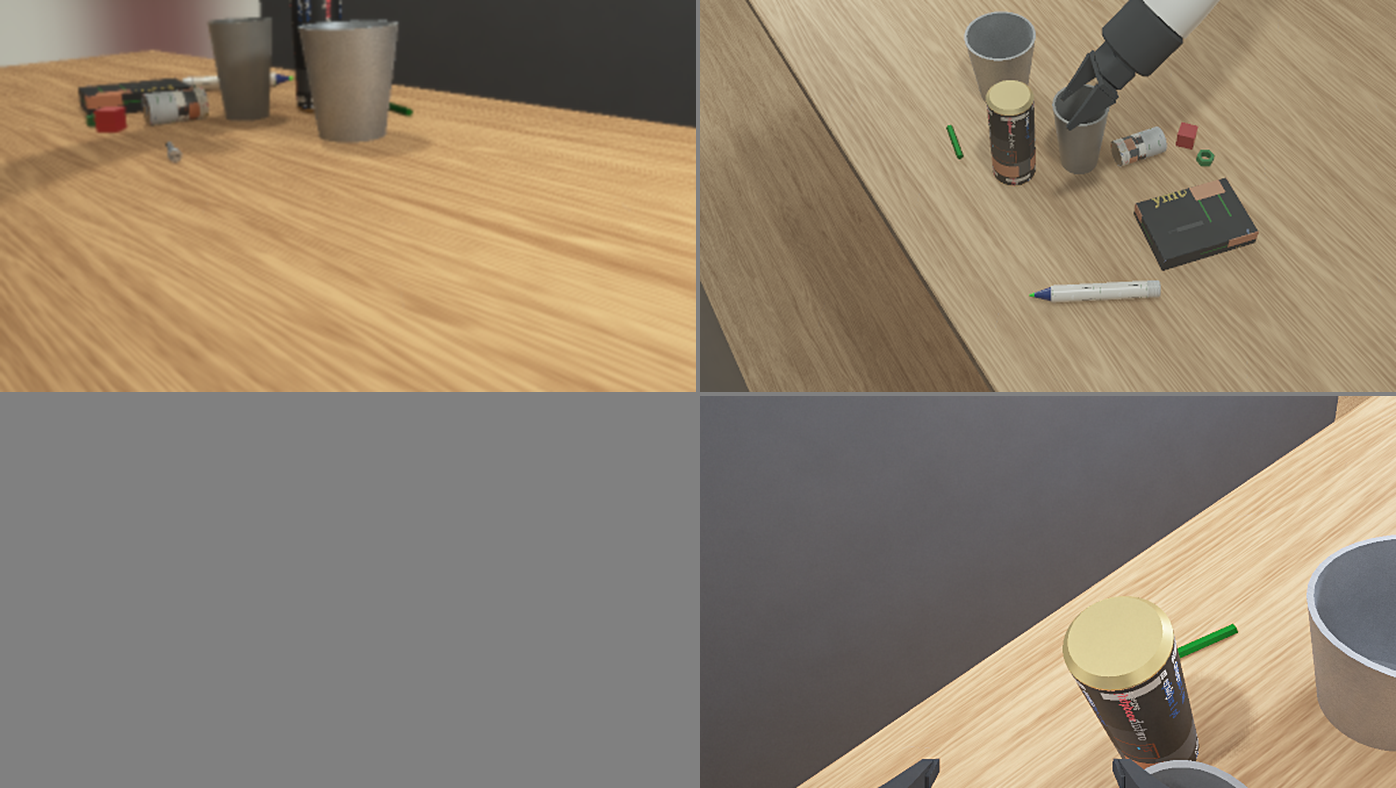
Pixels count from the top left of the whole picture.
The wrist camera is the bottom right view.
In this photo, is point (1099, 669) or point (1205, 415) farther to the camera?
point (1205, 415)

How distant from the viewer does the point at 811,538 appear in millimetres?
515

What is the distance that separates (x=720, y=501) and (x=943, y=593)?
0.30 metres

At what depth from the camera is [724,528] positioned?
0.47m

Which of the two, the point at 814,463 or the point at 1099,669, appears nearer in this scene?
the point at 1099,669

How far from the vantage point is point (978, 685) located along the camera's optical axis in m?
0.37

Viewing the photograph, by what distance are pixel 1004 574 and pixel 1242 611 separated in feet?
1.41

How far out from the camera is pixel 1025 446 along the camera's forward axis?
58.1 cm

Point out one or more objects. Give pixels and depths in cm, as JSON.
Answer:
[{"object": "can", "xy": [1132, 679], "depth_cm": 17.2}, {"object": "cup", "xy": [1374, 628], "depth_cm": 24.8}]

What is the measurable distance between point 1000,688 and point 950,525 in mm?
315

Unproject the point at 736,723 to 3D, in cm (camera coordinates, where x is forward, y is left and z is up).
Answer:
(60.4, 47.3, -19.9)

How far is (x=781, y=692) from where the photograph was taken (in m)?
0.61

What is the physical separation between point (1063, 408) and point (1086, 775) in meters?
0.49

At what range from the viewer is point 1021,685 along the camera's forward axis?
1.157 feet

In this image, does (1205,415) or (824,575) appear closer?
(824,575)

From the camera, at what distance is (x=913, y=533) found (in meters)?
0.57

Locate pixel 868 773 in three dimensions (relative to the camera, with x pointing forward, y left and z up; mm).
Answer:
(348, 156, -158)

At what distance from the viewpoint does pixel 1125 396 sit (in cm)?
61.2
